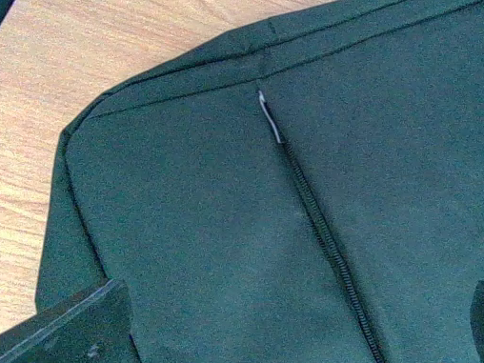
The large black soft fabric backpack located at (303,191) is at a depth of 0.209 metres.
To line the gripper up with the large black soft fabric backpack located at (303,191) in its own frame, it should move 0.001 metres right and 0.029 metres down.
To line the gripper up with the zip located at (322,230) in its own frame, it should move 0.012 metres right and 0.045 metres down.
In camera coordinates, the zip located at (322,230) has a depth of 0.203 metres.
